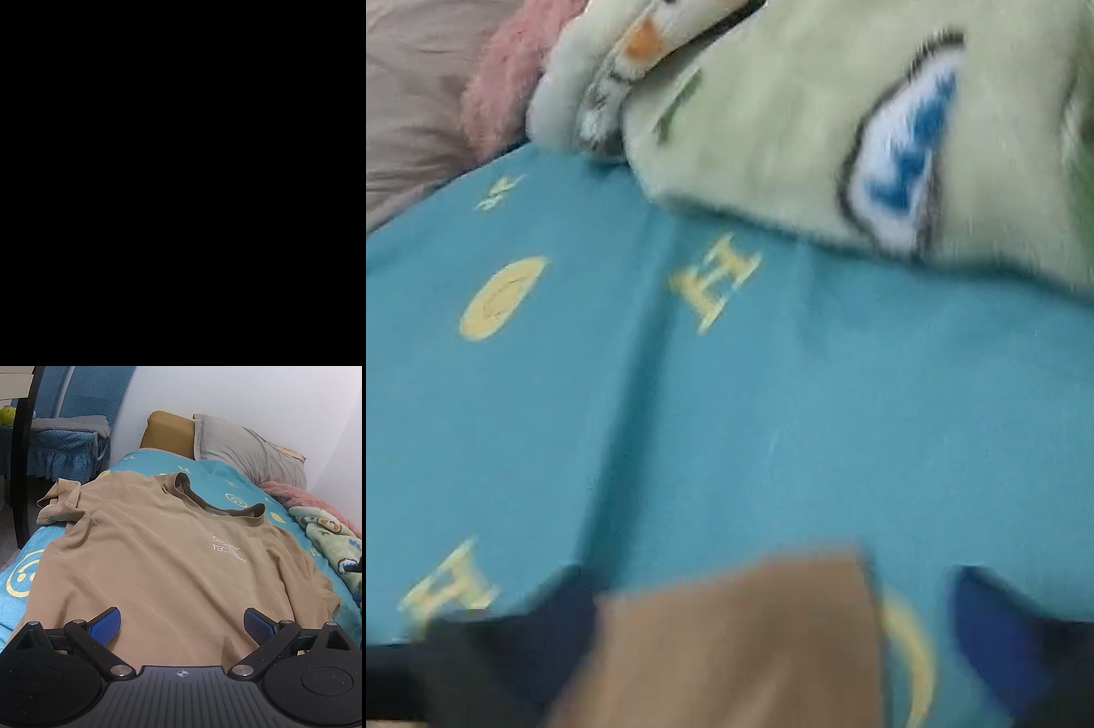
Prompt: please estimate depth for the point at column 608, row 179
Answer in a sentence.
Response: The point at column 608, row 179 is at a depth of 0.500 m.

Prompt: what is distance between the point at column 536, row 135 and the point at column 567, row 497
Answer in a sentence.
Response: The straight-line distance between the point at column 536, row 135 and the point at column 567, row 497 is 0.279 m.

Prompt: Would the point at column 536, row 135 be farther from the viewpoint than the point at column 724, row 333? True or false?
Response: True.

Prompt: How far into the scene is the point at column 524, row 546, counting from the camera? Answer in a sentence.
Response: The camera depth at the point at column 524, row 546 is 0.289 m.

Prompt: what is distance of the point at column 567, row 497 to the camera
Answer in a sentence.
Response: Measured from the camera, the point at column 567, row 497 is 0.295 m away.

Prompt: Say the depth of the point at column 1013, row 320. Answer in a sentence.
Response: The distance from the camera to the point at column 1013, row 320 is 0.242 m.

